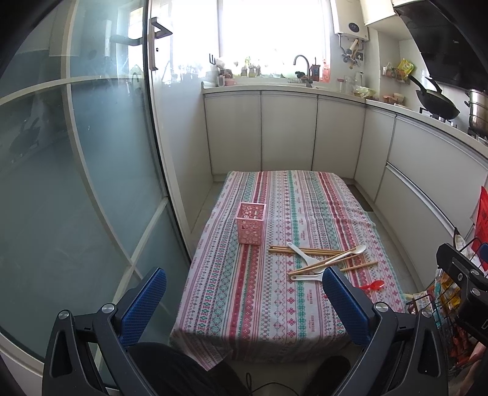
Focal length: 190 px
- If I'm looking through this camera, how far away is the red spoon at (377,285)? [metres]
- Roughly 0.392 metres from the viewpoint.
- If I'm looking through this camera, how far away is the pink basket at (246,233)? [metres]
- Roughly 0.523 metres from the viewpoint.
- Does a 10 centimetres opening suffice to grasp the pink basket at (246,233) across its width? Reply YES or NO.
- YES
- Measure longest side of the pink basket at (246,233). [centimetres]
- Best guess, 12.1 centimetres.
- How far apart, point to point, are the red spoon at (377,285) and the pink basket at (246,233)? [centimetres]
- Estimated: 40.3 centimetres.
